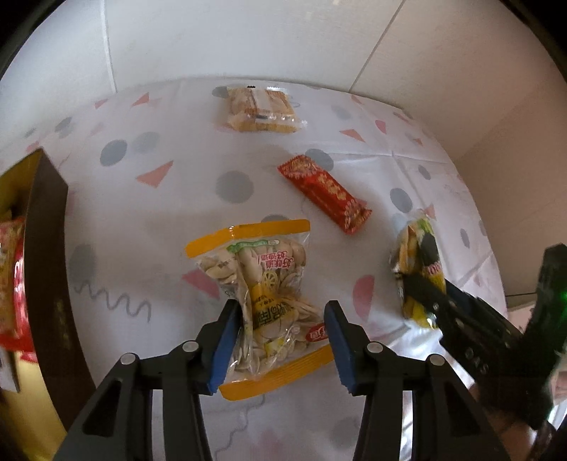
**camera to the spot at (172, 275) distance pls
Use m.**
0.127 m

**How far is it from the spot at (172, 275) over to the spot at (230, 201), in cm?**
6.8 cm

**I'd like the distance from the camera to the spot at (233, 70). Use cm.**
22.4 cm

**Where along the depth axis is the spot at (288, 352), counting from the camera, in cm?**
10.6 cm

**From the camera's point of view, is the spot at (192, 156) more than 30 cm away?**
no

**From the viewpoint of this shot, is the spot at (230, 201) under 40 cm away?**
yes

